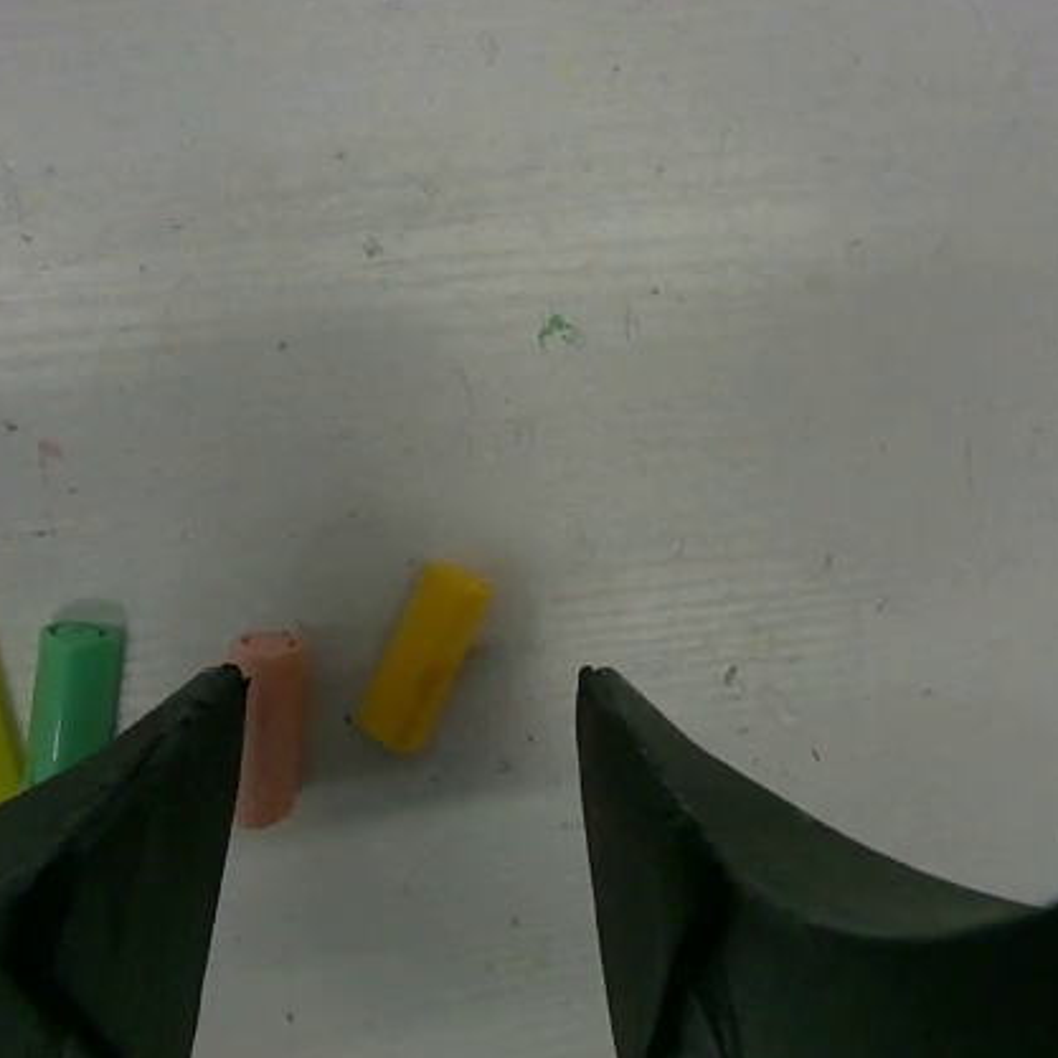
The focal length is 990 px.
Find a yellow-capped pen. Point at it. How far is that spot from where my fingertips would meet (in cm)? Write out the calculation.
Where the fingertips would meet: at (425, 689), depth ≈ 14.8 cm
Yellow-capped pen: at (445, 612), depth ≈ 16.6 cm
Ahead = object depth − fingertip depth = 16.6 − 14.8 = 1.8 cm
Right of the fingertips ≈ 0.2 cm
Down from the fingertips ≈ -1.0 cm
Straight-line distance = √(ahead² + right² + down²) = √(1.8² + 0.2² + (-1.0)²) = 2.1 cm
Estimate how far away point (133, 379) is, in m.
0.16
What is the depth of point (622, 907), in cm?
11.6
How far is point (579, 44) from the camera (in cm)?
15.9
